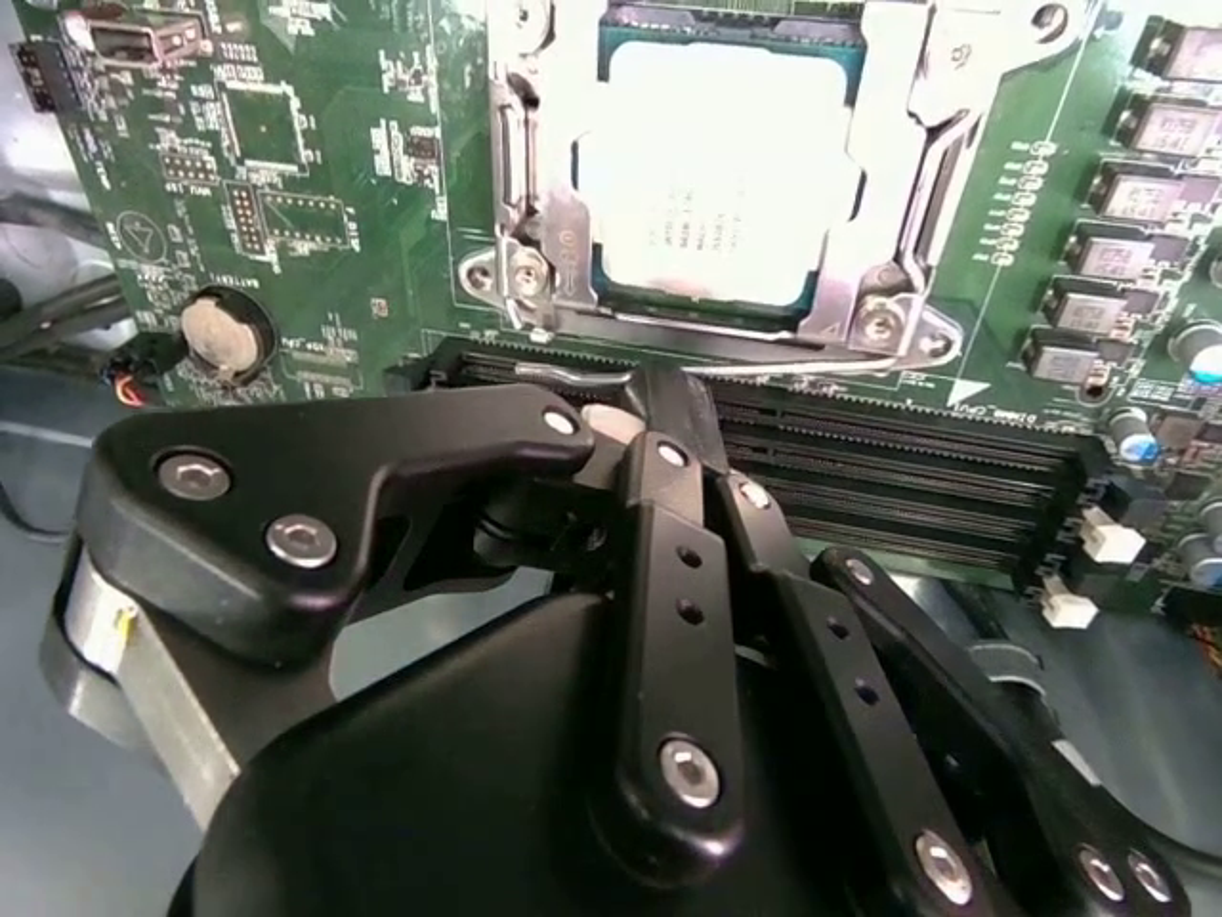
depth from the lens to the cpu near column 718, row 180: 13.3 cm.
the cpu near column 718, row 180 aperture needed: 4.8 cm.
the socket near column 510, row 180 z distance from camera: 14.3 cm.
